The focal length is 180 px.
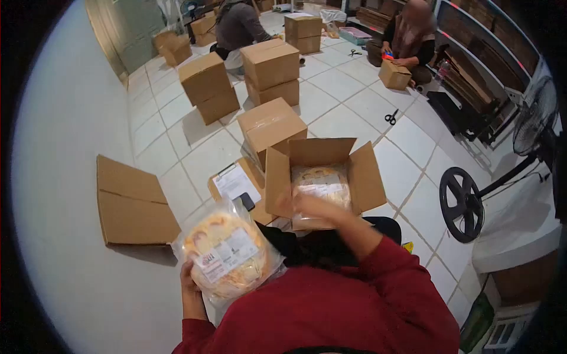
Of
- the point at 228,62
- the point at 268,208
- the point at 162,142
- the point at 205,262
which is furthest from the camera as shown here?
the point at 228,62

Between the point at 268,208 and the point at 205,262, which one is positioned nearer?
the point at 205,262

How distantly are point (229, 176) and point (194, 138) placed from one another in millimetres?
345

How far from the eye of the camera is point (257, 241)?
0.390m

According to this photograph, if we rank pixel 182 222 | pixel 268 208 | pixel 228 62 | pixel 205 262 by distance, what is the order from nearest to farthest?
pixel 205 262 → pixel 268 208 → pixel 182 222 → pixel 228 62

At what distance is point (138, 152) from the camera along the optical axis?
840 millimetres

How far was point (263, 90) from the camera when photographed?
812mm

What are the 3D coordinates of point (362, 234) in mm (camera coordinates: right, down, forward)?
(134, 106, 307)

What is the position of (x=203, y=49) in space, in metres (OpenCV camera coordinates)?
(-0.953, -1.410, 1.463)

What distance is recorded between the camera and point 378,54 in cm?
107.7

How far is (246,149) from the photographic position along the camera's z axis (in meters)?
0.851

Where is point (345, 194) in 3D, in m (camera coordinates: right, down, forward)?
(0.199, 0.062, 0.633)

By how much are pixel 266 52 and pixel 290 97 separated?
0.909ft

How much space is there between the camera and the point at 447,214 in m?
0.655

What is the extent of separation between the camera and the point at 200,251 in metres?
0.363

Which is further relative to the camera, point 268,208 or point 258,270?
point 268,208

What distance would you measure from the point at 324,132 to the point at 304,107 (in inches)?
7.02

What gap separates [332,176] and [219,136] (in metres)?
0.609

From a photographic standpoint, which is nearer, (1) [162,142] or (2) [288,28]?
(1) [162,142]

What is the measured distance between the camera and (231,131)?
0.892m

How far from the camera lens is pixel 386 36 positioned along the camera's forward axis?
1053mm

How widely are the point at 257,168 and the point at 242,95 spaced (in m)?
0.535

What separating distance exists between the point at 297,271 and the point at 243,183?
47.0 cm
